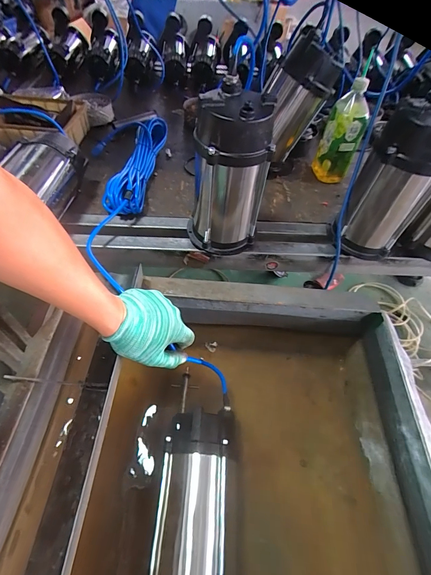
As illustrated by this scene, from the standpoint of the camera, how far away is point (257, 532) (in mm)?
495

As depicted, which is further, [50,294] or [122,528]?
[122,528]

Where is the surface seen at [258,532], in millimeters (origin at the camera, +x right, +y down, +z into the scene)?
(71, 401, 495)

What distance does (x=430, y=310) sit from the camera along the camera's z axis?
1.464 meters

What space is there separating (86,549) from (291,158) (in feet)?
2.983

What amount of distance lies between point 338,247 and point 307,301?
0.151 m

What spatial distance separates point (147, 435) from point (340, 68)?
781mm

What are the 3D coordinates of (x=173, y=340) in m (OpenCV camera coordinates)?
(-0.059, 0.076, 0.430)

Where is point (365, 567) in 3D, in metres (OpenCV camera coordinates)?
(0.225, 0.420, 0.453)

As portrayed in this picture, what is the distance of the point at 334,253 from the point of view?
60.7cm

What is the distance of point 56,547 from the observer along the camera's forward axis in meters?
0.324

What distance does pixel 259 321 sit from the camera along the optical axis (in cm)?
58.1

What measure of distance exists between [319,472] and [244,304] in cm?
32.6

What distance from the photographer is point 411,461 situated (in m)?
0.421

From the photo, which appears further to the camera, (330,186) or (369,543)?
(330,186)

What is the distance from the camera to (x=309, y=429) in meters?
0.576

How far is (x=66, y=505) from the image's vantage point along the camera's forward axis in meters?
0.347

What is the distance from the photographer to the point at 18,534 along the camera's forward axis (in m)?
0.420

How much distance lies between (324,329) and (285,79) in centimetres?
51.5

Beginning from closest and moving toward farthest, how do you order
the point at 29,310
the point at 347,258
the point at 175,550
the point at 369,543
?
the point at 175,550 → the point at 369,543 → the point at 347,258 → the point at 29,310

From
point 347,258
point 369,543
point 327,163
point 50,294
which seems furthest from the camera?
point 327,163

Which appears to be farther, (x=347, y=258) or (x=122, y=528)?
(x=347, y=258)

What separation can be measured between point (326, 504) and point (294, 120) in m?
0.764
